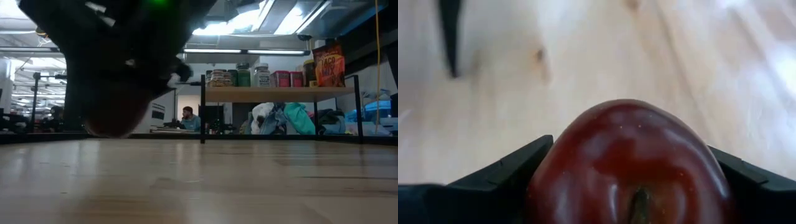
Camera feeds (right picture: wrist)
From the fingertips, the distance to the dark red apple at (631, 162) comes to 4.7 centimetres.
